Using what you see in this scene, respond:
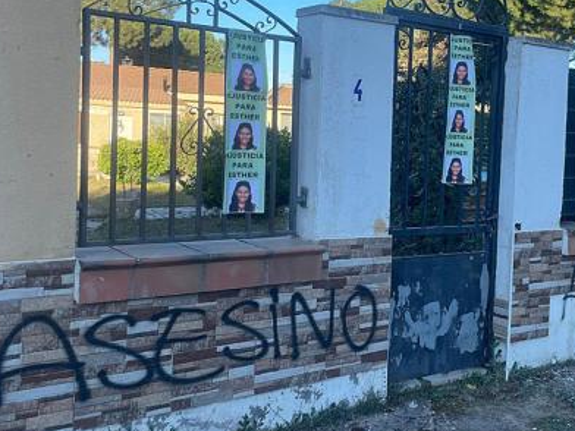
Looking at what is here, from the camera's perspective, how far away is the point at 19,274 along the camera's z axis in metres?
4.35

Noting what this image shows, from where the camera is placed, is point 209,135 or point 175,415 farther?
point 209,135

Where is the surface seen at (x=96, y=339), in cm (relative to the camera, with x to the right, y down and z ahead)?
(-100, 65, 462)

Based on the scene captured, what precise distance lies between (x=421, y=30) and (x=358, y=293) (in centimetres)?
200

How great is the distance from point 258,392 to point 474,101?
283 cm

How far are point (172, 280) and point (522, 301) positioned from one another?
3224 mm

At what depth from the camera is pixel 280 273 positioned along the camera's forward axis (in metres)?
5.32

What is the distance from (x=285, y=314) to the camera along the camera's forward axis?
5416 millimetres

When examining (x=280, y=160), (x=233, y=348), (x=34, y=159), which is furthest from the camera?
(x=280, y=160)

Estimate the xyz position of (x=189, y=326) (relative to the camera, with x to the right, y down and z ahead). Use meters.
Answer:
(-0.55, 0.63, 4.98)

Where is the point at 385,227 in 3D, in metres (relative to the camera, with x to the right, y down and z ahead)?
(0.67, 0.09, 5.91)

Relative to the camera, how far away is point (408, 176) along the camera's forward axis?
6290 millimetres

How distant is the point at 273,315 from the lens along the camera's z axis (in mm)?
5354

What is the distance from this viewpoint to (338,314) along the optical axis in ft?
18.7

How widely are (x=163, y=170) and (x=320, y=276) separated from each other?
138 cm

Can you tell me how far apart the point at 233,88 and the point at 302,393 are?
1.98 meters

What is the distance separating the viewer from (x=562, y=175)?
7059 mm

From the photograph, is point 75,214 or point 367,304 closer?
point 75,214

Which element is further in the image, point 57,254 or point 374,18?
point 374,18

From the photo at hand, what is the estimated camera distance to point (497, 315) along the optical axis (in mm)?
6806

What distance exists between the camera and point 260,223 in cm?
593

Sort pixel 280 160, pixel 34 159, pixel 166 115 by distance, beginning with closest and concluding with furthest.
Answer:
pixel 34 159, pixel 166 115, pixel 280 160

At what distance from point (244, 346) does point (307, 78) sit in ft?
5.74
